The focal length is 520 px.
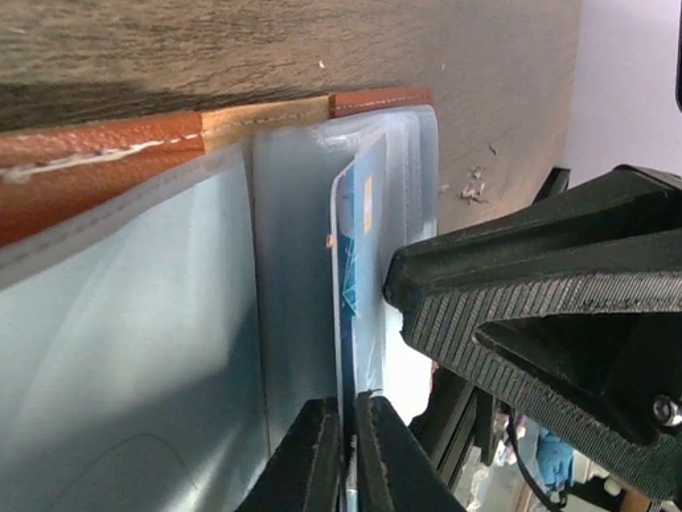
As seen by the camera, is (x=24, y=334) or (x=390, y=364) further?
(x=390, y=364)

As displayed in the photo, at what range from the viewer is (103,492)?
68 mm

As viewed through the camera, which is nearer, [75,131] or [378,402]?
[75,131]

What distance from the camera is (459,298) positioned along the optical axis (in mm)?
109

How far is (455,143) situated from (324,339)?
0.394ft

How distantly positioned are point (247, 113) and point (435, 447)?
0.199 meters

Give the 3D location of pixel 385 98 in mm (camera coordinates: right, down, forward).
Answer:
(11, -39, 128)

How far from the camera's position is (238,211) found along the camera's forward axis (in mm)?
85

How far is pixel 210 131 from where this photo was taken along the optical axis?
76mm

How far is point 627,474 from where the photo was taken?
12.2 cm

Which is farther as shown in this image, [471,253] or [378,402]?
[471,253]

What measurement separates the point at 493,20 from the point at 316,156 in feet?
0.533

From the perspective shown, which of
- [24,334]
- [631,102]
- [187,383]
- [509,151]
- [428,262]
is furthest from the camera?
[631,102]

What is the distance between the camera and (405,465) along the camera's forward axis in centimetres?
6.7

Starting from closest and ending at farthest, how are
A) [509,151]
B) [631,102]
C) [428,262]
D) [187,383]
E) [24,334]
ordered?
[24,334]
[187,383]
[428,262]
[509,151]
[631,102]

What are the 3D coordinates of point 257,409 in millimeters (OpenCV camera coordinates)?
(-16, 29, 98)

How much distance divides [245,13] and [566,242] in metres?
0.097

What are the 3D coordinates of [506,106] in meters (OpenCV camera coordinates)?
(0.086, -0.077, 0.263)

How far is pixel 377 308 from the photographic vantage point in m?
0.125

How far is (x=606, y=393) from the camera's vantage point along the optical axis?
13.1 centimetres

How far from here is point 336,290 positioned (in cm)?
9.4

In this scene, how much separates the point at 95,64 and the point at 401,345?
106 millimetres
